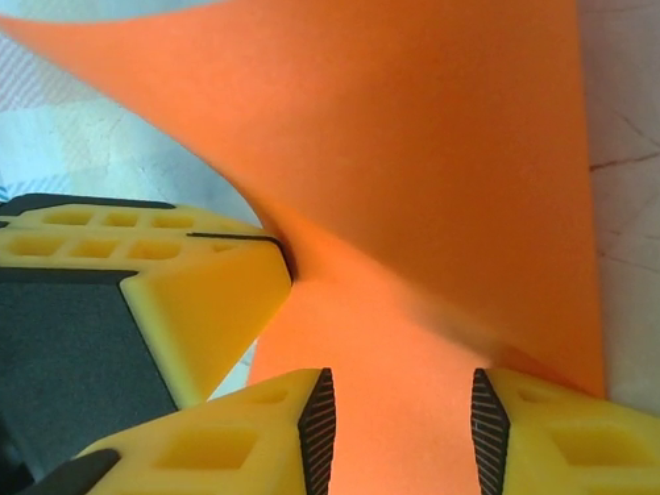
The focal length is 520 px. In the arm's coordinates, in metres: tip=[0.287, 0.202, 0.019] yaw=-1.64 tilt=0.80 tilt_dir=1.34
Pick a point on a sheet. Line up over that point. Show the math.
Sheet: at (416, 119)
Spot straight below the gripper: (442, 367)
Gap right in the picture ≈ -0.002 m
Gap up in the picture ≈ 0.049 m
Picture right, in the arm's axes = (cos(yaw), sin(yaw)) = (cos(-1.64), sin(-1.64)) = (-0.069, -0.998)
Picture up, in the arm's axes = (-sin(yaw), cos(yaw)) = (0.998, -0.069)
Move = gap right × picture right + gap up × picture up = -0.002 × (-0.069, -0.998) + 0.049 × (0.998, -0.069) = (0.049, -0.001) m
Target = tip + move = (0.287, 0.202) + (0.049, -0.001) = (0.336, 0.201) m
Length of the move = √(0.049² + (-0.001)²) = 0.049 m
Lined up to begin with (within 0.02 m)? 0.049 ≥ 0.02, so no
